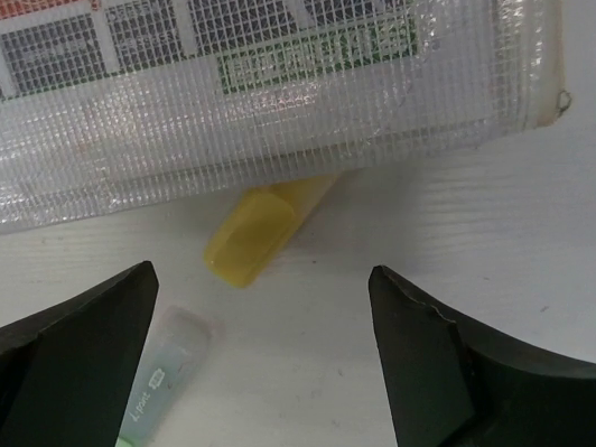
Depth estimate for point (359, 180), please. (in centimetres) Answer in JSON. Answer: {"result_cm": 16.4}
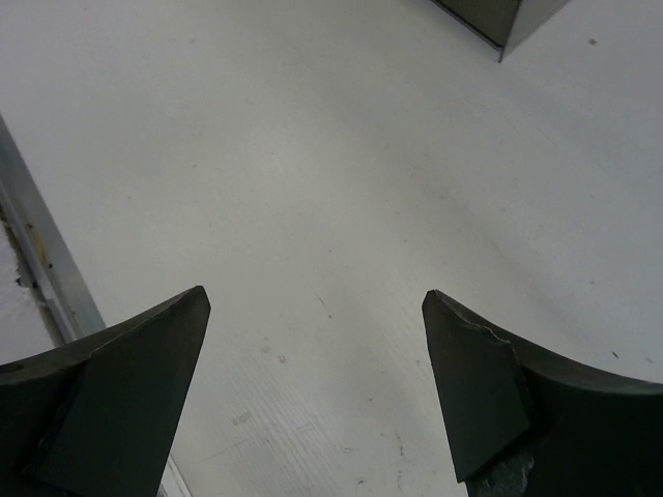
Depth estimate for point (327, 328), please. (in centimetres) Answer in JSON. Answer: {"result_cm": 30.8}
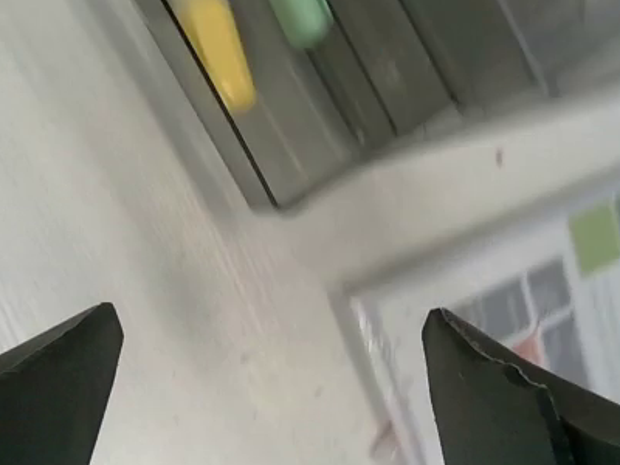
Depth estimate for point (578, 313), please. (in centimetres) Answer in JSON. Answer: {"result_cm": 37.7}
